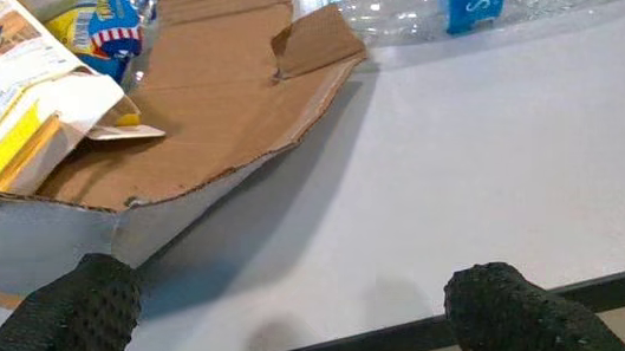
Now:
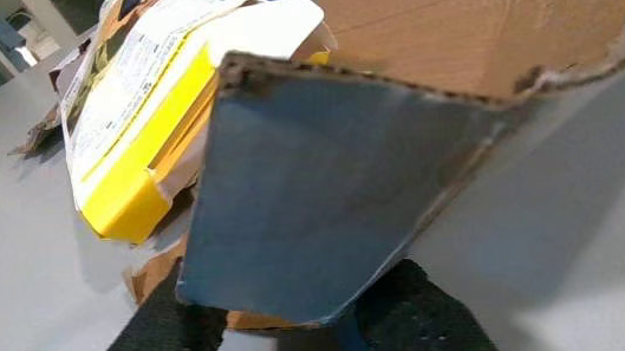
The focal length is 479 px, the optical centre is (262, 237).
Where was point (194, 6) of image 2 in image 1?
[36, 64]
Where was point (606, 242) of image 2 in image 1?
[249, 263]
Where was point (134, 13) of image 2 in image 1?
out of view
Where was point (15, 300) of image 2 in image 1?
out of view
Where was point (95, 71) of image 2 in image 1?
out of view
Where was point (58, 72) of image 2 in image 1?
out of view
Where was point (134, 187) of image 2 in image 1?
out of view
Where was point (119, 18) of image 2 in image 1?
out of view
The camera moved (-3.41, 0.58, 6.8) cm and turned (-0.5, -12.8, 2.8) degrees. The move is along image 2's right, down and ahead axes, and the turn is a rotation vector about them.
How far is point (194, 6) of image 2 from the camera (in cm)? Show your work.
In image 1: (36, 64)
Lens distortion: small
Without the rotation = (36, 64) rotated by (0.5, 12.8, -2.8) degrees = (148, 80)
Shift in y = 80 - 6 = 74 px
Pixels from centre = 80 - 237 = -157 px
Depth = (focal length * move down - pixels from centre * move ahead) / shift = (479 * 0.58 - (-157) * 6.8) / 74 = (277.82 - (-1067.6)) / 74 = 1345.42 / 74 = 18.2 cm
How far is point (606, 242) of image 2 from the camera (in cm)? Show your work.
In image 1: (249, 263)
Lens distortion: small
Without the rotation = (249, 263) rotated by (0.5, 12.8, -2.8) degrees = (358, 257)
Shift in x = 358 - 606 = -248 px
Pixels from centre = 358 - 262 = 96 px
Depth = (focal length * move right - pixels from centre * move ahead) / shift = (479 * (-3.41) - 96 * 6.8) / (-248) = (-1633.39 - 652.8) / (-248) = -2286.19 / (-248) = 9.2 cm
